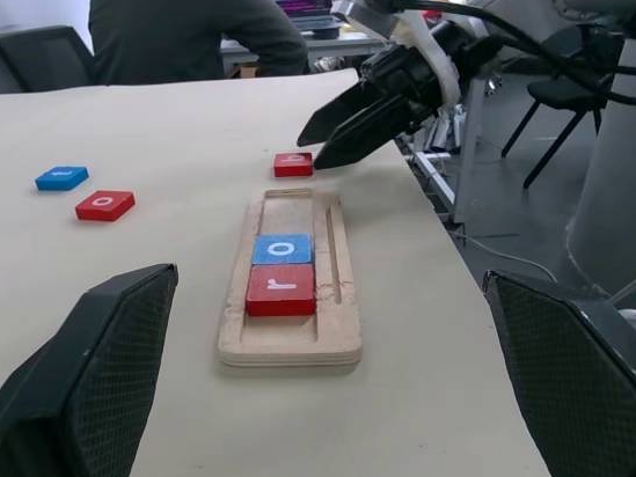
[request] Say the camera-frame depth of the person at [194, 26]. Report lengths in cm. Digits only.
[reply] 94.3
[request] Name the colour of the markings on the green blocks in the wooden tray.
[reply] The tray's blocks are red and blue, not green; their markings are white.
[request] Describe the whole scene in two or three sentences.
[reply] A pale table holds a wooden tray and several small red and blue blocks with white markings. A dark robotic gripper reaches in from the upper right, and the dark fingers of another gripper frame the lower corners. In the background, a person in dark clothing sits facing away, with chairs and another desk nearby.
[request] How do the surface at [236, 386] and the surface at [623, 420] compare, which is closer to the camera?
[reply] surface at [623, 420]
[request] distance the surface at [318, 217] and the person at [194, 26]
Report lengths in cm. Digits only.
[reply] 83.3
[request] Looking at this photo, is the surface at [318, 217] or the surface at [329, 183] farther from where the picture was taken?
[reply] surface at [329, 183]
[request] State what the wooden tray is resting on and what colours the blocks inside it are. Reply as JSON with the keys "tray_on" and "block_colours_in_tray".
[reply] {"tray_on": "table", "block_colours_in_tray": ["blue", "red"]}
